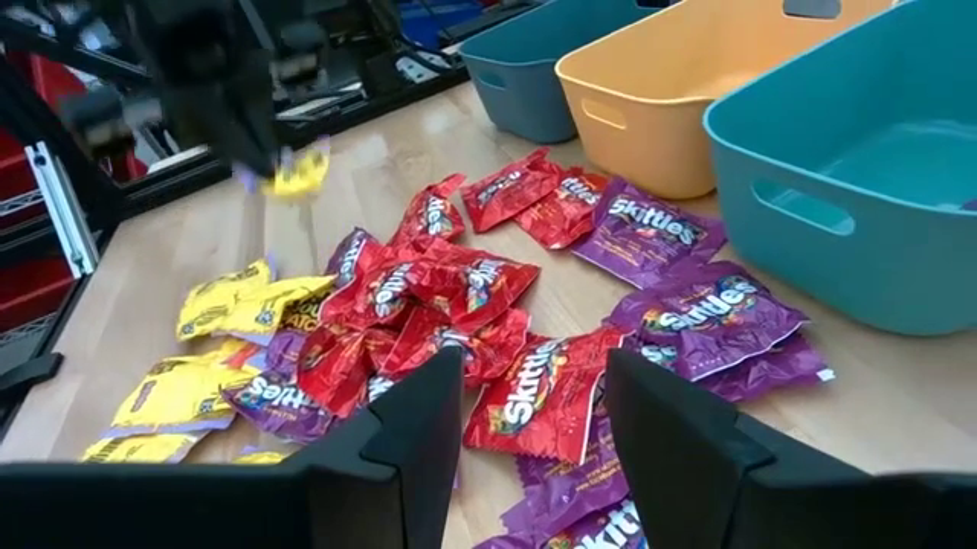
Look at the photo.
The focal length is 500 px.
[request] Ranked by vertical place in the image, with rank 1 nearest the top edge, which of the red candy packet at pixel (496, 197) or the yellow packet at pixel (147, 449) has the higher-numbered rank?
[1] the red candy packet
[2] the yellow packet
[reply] [2]
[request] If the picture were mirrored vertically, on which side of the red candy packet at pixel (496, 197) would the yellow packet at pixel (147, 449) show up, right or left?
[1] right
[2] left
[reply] [2]
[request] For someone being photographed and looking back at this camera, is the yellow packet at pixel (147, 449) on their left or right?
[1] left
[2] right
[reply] [2]
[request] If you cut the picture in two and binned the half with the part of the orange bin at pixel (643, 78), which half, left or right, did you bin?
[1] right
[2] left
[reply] [1]
